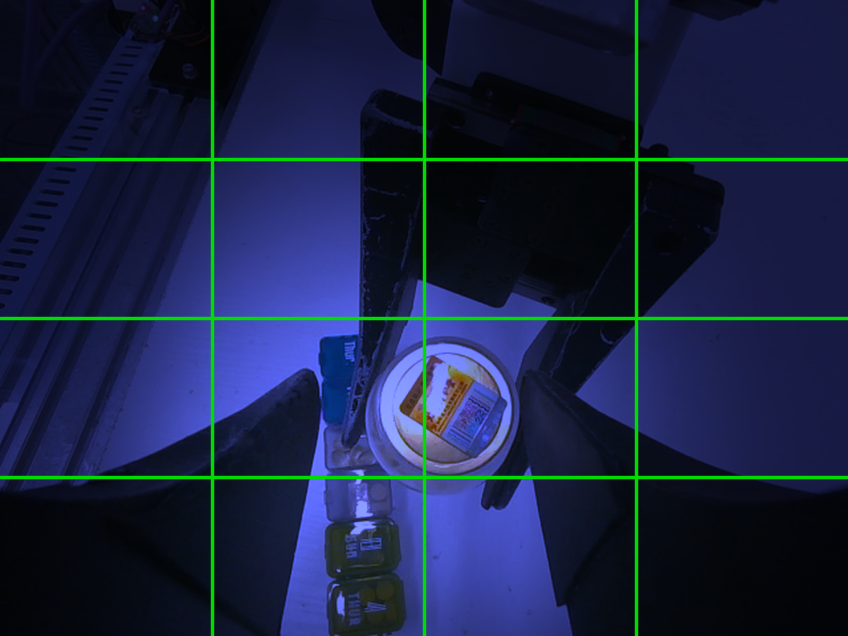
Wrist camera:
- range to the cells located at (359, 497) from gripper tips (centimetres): 17.6
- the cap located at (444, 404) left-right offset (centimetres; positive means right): 0.6
